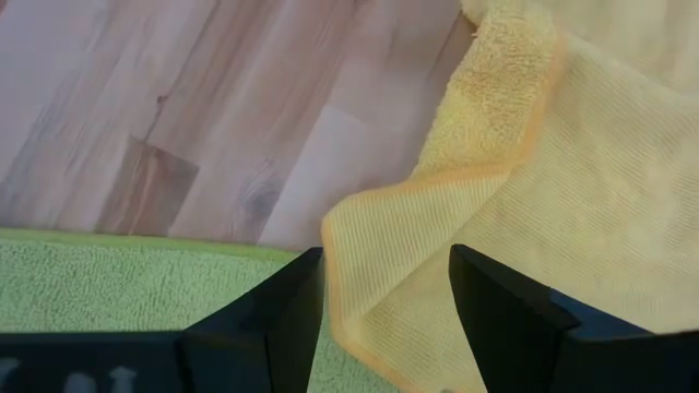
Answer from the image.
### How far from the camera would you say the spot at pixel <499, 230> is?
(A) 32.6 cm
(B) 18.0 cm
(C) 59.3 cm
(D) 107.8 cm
(B)

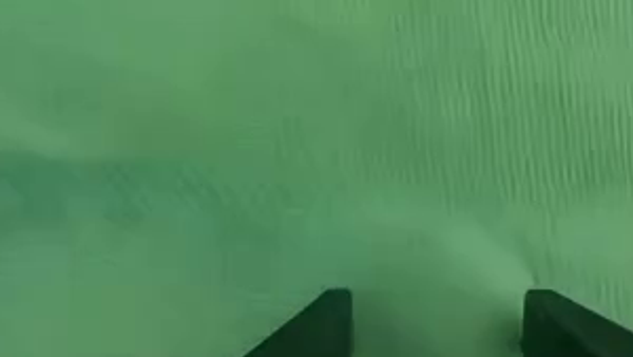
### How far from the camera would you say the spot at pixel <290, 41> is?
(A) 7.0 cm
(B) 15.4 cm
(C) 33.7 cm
(B)

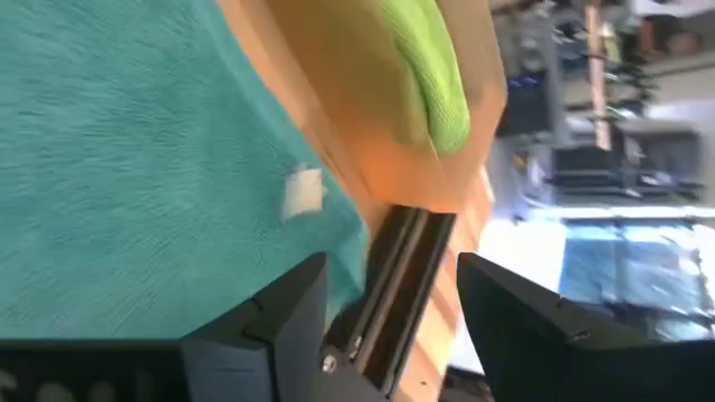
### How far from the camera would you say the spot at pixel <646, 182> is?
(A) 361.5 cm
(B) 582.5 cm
(A)

